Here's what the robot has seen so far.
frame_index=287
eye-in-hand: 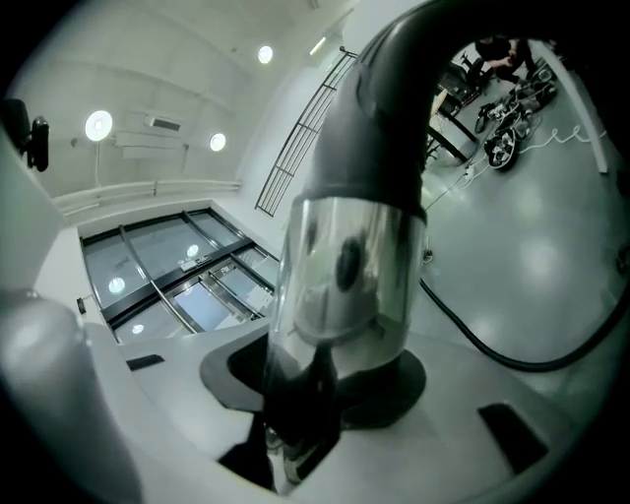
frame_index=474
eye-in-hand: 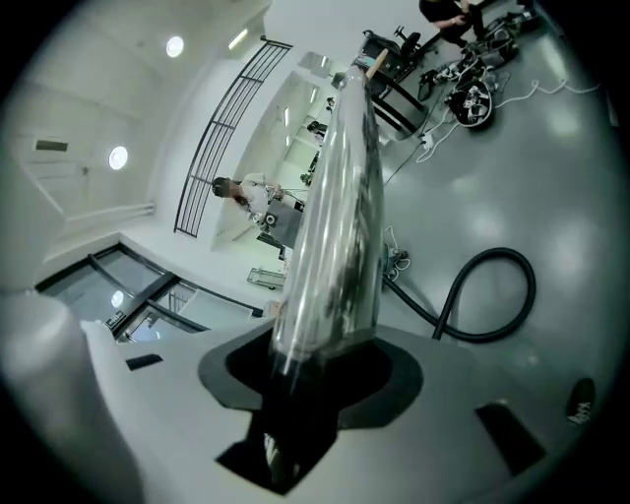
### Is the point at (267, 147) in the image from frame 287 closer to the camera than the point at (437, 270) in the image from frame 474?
No

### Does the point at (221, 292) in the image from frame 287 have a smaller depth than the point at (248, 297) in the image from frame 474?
Yes

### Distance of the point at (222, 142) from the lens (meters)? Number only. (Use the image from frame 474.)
3.01

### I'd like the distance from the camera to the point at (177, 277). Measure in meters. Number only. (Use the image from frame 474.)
2.61

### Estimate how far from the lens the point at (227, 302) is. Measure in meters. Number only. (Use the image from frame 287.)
2.36

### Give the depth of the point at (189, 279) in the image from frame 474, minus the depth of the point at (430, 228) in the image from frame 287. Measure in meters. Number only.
1.16

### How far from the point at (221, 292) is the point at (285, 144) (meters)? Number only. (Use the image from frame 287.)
4.55

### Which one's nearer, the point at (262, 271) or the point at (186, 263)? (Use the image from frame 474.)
point at (186, 263)

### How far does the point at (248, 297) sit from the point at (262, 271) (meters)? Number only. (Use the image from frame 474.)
1.00

